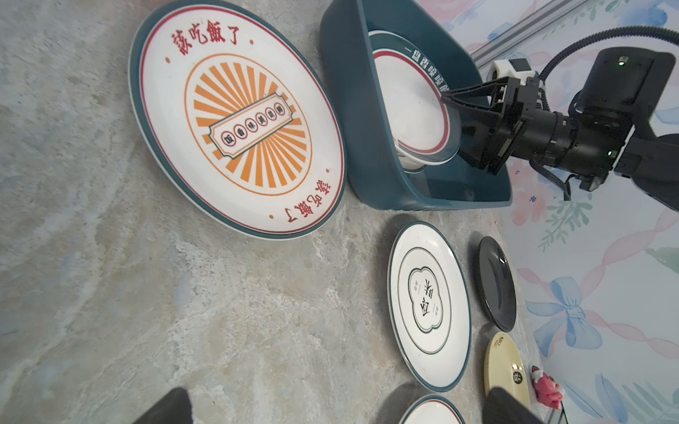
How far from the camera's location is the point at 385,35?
0.392 meters

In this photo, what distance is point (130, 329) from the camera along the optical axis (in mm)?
162

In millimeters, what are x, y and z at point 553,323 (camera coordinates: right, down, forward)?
(469, 230, 654)

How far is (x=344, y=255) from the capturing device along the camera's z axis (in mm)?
292

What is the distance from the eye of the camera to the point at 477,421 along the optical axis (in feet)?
1.277

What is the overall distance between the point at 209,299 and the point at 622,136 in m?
0.437

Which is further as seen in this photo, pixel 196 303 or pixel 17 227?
pixel 196 303

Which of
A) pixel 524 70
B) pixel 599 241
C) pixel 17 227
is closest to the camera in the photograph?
pixel 17 227

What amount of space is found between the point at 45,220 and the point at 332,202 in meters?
0.188

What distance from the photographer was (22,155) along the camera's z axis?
0.498ft

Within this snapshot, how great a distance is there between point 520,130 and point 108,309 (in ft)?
1.328

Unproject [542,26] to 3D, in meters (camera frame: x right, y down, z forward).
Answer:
(0.427, -0.364, 0.653)

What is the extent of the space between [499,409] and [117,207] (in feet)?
0.660

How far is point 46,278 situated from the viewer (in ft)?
0.476

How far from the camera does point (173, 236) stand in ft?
0.625

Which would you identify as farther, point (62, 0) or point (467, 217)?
point (467, 217)

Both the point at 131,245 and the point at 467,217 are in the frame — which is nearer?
the point at 131,245

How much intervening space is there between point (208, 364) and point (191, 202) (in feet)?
0.319

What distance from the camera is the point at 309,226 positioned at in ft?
0.821

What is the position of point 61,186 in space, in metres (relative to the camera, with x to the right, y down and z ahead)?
(-0.143, -0.012, 0.159)

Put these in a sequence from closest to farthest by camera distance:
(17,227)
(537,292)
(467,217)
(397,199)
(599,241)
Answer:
(17,227) < (397,199) < (467,217) < (599,241) < (537,292)

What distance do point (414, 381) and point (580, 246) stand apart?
52.9 cm

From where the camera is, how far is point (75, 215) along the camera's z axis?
159mm
